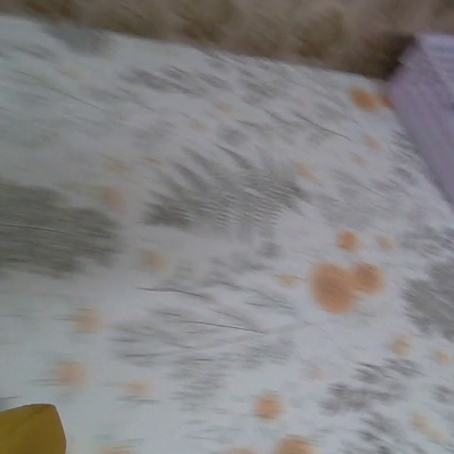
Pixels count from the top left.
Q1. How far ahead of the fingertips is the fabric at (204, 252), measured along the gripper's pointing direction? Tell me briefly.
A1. Estimated 24.3 cm.

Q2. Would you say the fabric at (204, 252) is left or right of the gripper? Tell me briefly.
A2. Looks like left.

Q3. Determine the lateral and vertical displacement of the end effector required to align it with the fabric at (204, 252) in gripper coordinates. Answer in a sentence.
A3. The gripper should go 5.7 cm to the left and 7.4 cm down.

